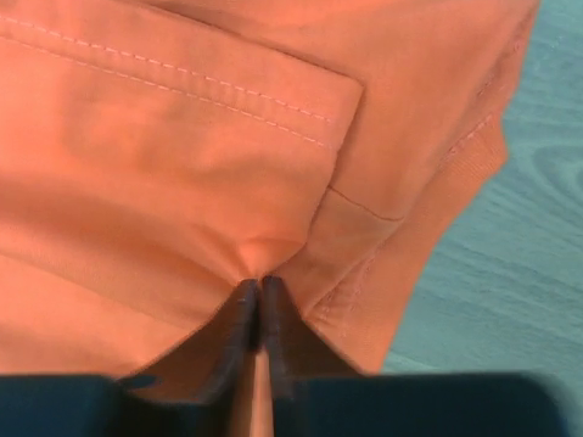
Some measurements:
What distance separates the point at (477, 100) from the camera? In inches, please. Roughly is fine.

5 in

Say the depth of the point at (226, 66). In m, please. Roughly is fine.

0.14 m

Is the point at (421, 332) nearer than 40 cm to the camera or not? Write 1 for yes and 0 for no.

1

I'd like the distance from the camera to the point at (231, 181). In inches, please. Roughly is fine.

6 in

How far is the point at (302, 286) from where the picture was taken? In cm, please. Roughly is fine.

16 cm

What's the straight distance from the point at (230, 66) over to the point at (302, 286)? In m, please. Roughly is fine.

0.07 m

